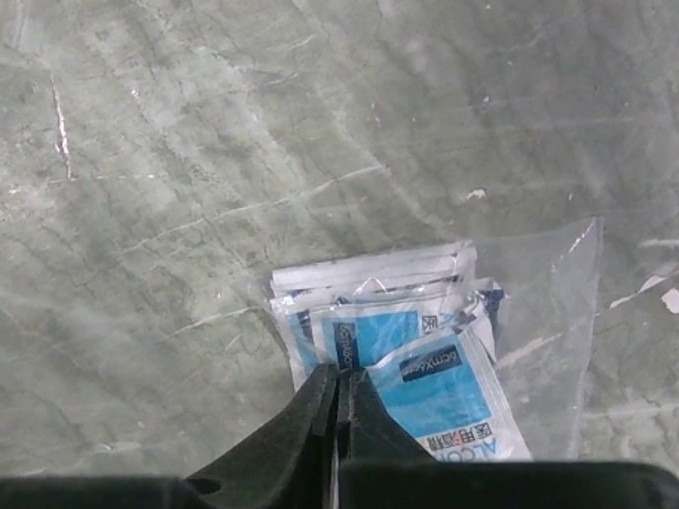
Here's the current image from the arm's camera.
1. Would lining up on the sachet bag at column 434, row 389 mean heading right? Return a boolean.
True
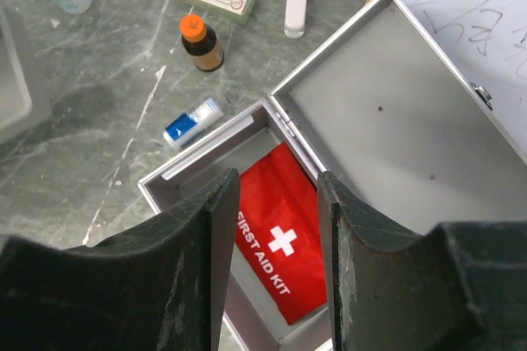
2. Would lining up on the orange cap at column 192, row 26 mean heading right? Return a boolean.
False
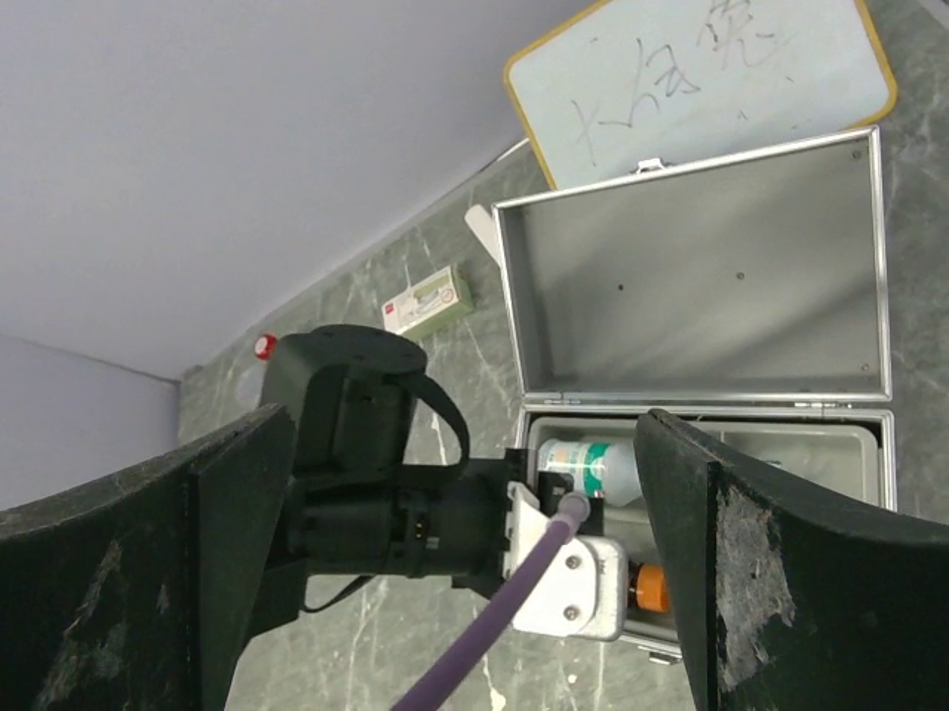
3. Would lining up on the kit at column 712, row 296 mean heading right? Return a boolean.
True
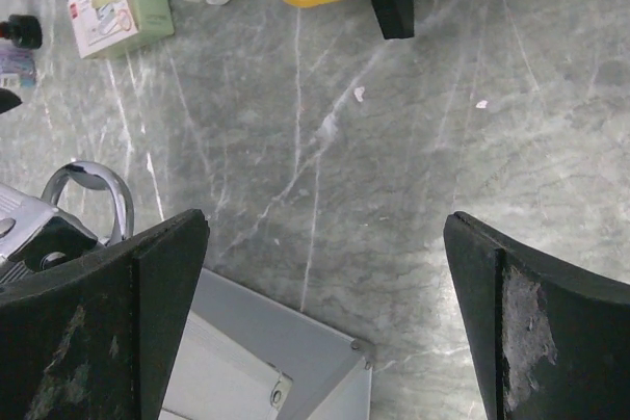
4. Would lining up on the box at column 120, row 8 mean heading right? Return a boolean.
False
